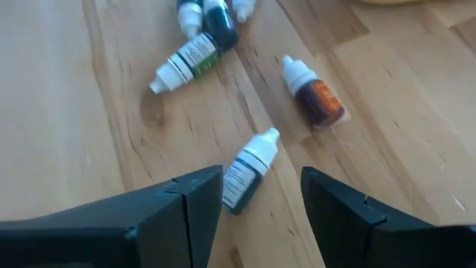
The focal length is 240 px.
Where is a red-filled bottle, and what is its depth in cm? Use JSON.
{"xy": [323, 109], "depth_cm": 12.7}
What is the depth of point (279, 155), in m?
0.138
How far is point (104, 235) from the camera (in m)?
0.035
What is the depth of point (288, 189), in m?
0.130
